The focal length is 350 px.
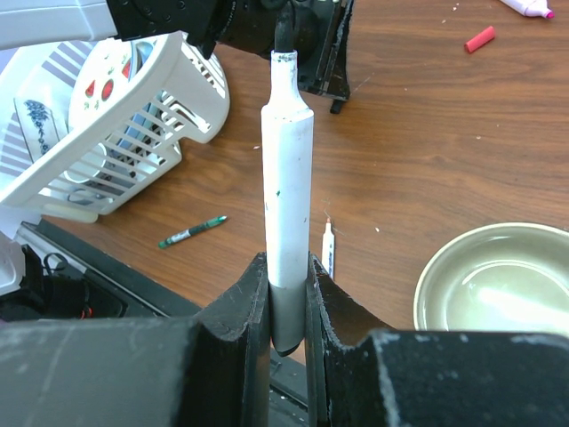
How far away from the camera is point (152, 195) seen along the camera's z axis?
56.2cm

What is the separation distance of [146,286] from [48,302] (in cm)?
13.0

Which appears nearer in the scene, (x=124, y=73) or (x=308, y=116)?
(x=308, y=116)

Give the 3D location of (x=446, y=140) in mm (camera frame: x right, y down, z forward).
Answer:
(166, -84, 373)

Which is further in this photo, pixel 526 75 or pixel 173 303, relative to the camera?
pixel 173 303

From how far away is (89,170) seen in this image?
1.567 ft

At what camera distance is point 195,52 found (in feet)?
1.493

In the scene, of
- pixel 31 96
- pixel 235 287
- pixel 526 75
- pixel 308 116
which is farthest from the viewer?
pixel 31 96

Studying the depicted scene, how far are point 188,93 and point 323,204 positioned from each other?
222 millimetres

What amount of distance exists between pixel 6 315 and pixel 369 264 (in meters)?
0.457

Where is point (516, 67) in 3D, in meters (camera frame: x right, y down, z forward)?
(0.236, -0.160, 0.364)

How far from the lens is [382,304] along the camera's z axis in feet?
1.152

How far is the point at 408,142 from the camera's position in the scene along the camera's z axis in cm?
39.2

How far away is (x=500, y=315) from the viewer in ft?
0.982

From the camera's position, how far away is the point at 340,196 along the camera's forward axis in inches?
16.12

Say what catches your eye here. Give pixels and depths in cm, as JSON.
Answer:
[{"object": "white pen", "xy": [286, 169], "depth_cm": 8.8}]

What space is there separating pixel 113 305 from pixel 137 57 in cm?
37.6

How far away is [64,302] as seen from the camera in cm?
49.9
